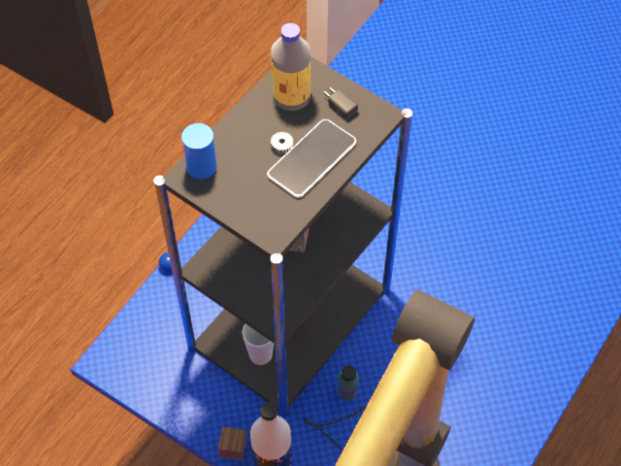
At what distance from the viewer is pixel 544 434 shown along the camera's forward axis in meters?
2.349

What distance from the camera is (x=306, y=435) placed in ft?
7.699

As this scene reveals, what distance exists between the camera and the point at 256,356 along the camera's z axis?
2.367 m

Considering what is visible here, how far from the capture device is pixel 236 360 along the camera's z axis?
2.415 m

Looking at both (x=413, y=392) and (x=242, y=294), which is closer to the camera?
(x=413, y=392)

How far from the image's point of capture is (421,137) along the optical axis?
2.742 m

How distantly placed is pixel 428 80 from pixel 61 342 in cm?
123.2

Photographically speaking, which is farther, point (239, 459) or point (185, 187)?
point (239, 459)

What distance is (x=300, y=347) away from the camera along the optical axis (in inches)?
95.76

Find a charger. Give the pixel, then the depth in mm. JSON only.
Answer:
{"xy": [342, 104], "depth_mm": 1964}

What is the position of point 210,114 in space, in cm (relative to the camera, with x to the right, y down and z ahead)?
(-31.3, -37.0, 357.4)

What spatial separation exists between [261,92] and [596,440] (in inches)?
60.22

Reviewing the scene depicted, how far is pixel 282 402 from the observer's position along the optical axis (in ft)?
7.536

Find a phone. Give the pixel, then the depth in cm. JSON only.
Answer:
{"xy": [311, 158], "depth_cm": 192.1}

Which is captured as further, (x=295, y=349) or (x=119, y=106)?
(x=119, y=106)

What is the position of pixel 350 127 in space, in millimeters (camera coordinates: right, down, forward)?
(69, -180, 1966)

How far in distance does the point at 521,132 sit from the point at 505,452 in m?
0.813

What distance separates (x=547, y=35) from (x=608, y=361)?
2.970 feet

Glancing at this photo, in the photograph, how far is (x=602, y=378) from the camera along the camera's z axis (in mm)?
3108
